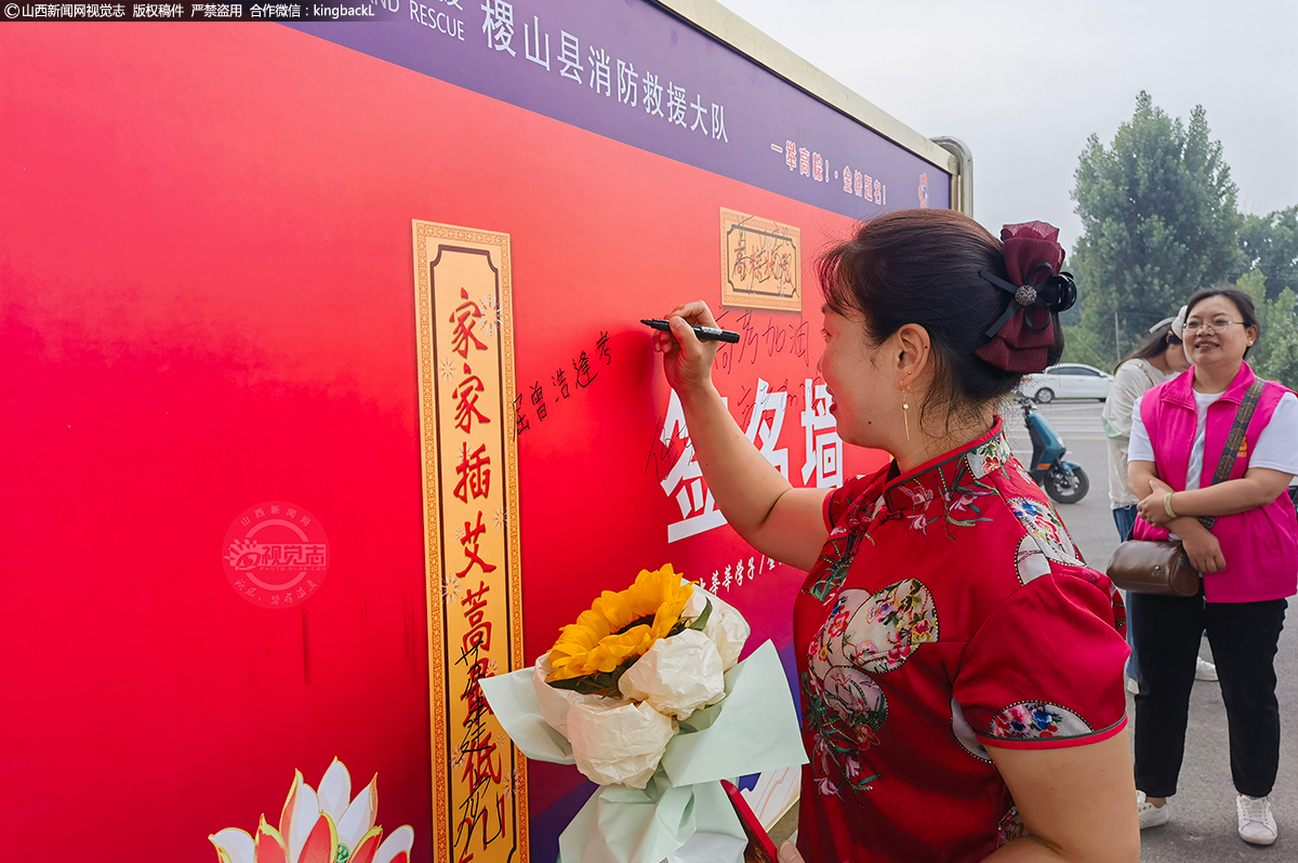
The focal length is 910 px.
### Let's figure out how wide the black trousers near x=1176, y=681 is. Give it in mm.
about 342 millimeters

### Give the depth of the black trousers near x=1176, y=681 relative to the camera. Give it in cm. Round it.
about 230 centimeters

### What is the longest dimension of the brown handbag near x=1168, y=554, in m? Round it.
about 0.60 meters

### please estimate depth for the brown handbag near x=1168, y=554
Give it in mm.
about 2249 millimeters

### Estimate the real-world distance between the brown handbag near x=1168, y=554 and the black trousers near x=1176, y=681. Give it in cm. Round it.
about 34 centimeters

